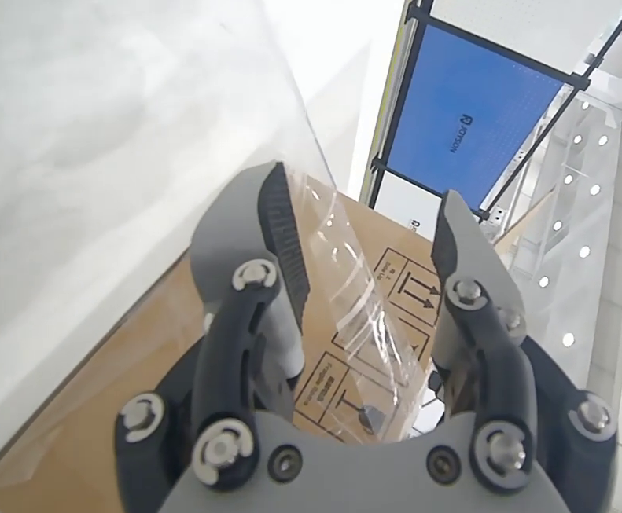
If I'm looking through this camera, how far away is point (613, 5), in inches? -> 59.1
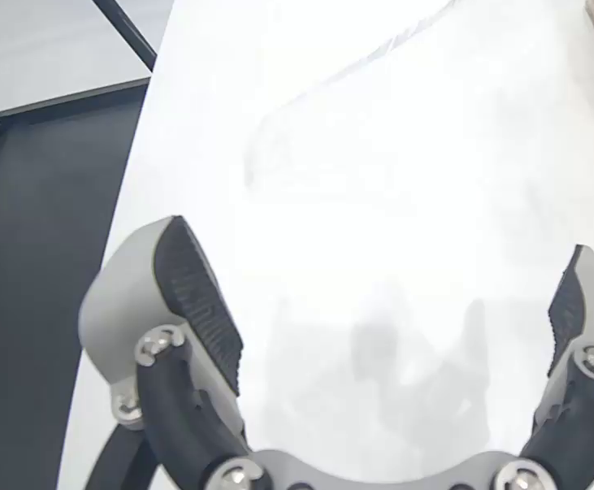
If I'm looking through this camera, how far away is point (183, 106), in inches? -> 13.9
